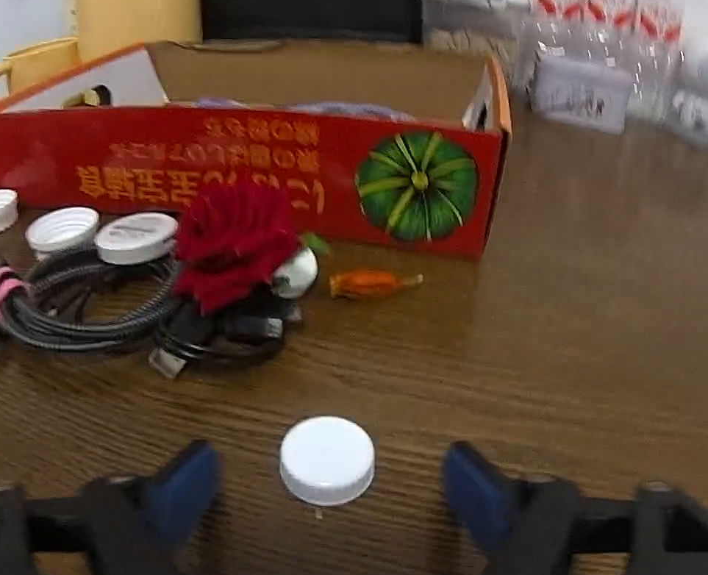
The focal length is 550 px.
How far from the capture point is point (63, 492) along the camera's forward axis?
0.497ft

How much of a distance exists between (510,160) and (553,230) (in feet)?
0.381

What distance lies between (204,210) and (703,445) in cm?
22.0

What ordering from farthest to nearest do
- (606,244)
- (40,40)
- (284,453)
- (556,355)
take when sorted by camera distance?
1. (40,40)
2. (606,244)
3. (556,355)
4. (284,453)

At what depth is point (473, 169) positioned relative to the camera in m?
0.249

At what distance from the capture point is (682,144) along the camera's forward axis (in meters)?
0.527

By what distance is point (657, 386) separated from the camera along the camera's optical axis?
206 mm

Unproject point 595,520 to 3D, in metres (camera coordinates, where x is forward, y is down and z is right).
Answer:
(0.080, 0.039, 0.041)

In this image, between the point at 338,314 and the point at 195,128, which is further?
the point at 195,128

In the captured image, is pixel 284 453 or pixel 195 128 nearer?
pixel 284 453

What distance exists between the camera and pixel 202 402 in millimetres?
191

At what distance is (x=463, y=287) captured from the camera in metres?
0.260

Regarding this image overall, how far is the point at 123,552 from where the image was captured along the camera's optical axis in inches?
2.54

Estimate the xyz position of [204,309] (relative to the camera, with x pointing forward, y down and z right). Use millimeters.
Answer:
(205, 8, -57)

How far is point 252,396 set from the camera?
19.5cm

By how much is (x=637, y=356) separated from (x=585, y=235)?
11.3 centimetres

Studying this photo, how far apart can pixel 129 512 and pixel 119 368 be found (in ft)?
0.456

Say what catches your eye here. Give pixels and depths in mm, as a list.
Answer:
- red fabric rose [237,248]: 199 mm
- brown wood-grain table [627,351]: 225 mm
- round white plastic cap [327,459]: 160 mm
- orange wrapped sweet [375,282]: 242 mm
